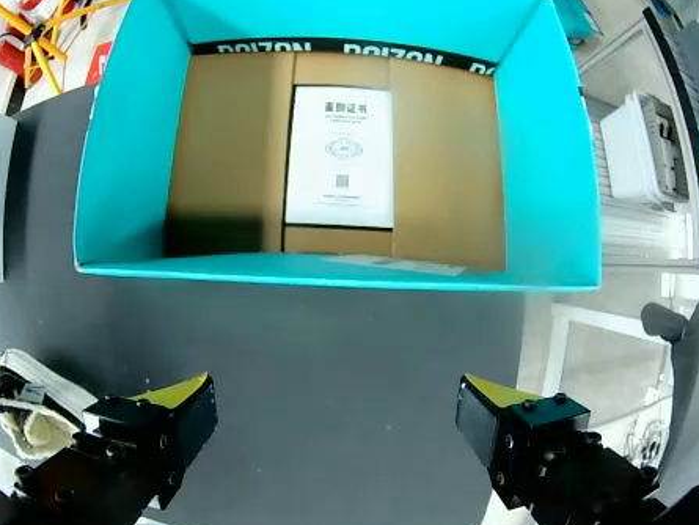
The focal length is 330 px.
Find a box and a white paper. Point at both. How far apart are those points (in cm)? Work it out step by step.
Box: pixel (231, 7), depth: about 25.6 cm
White paper: pixel (340, 184), depth: about 34.5 cm
Offset across the image: about 21.6 cm
Depth offset = 34.5 - 25.6 = 8.9 cm
Distance = sqrt(offset across the image^2 + depth offset^2) = sqrt(21.6^2 + 8.9^2) = 23.4 cm
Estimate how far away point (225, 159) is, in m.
0.342
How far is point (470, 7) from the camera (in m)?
0.235
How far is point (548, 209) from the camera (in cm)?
25.8
